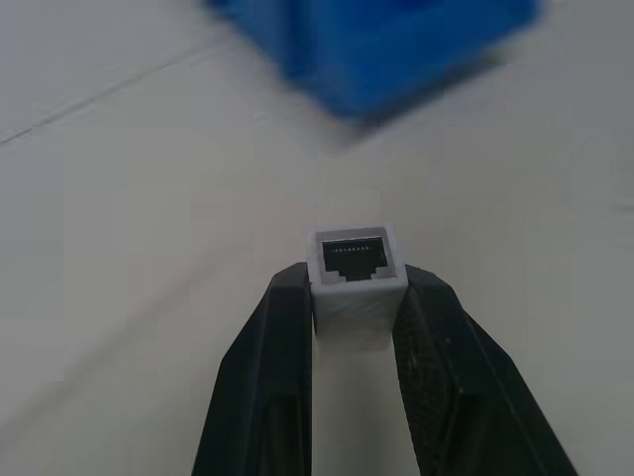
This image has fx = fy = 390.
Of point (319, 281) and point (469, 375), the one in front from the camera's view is point (469, 375).
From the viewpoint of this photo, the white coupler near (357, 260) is 3.3 inches away.
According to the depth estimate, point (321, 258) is 3.3 inches from the camera.
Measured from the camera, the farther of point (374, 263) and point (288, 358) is point (374, 263).
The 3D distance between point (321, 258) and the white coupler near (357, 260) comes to 0.3 inches.
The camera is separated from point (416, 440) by 3.0 inches.
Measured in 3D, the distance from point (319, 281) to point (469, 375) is 1.3 inches.
